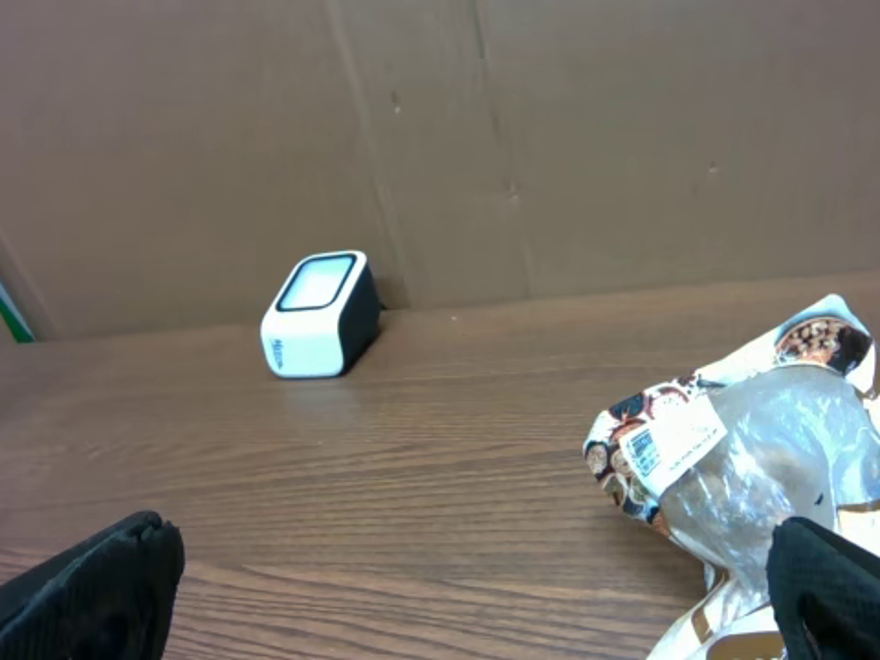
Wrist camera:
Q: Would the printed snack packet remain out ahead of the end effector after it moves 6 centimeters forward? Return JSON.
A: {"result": true}
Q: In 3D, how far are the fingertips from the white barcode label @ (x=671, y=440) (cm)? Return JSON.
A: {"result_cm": 20.1}
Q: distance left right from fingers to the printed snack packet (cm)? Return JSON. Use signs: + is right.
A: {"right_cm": 10.6}
